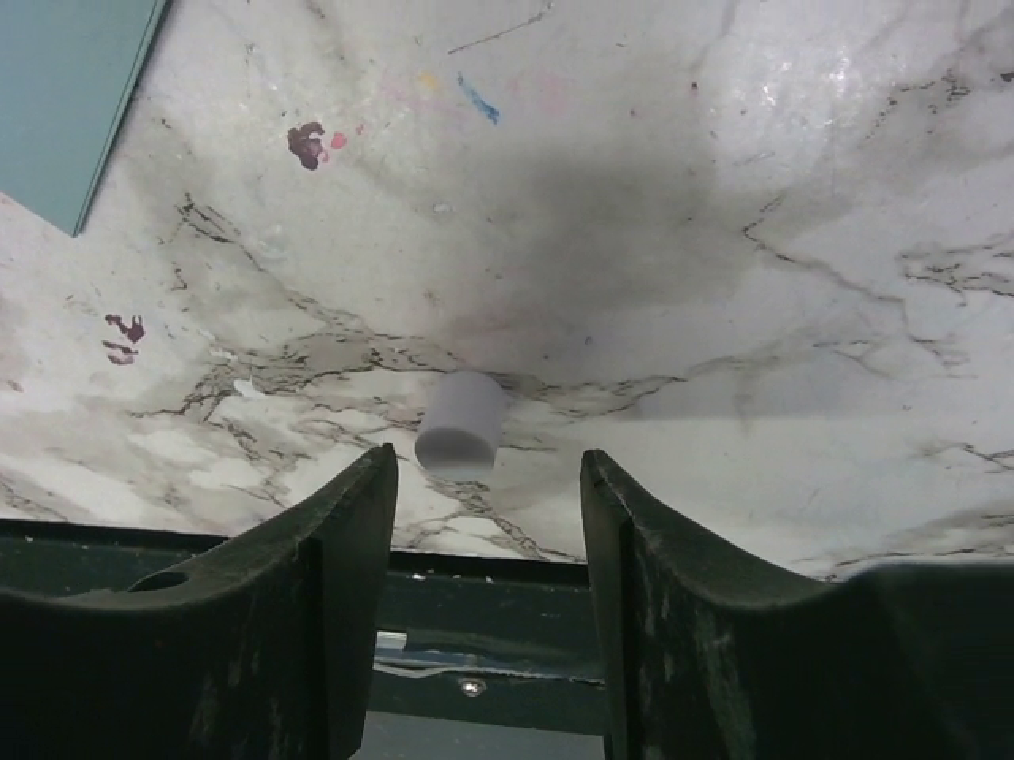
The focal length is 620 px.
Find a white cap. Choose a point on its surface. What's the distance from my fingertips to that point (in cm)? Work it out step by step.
Where the fingertips would meet: pixel (487, 466), depth ≈ 14.9 cm
White cap: pixel (463, 420), depth ≈ 14.5 cm
Ahead = object depth − fingertip depth = 14.5 − 14.9 = -0.4 cm
Right of the fingertips ≈ -0.5 cm
Down from the fingertips ≈ -1.1 cm
Distance = √(ahead² + right² + down²) = √((-0.4)² + (-0.5)² + (-1.1)²) = 1.3 cm
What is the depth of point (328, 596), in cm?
9.3
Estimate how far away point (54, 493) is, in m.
0.220
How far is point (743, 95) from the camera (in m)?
0.107
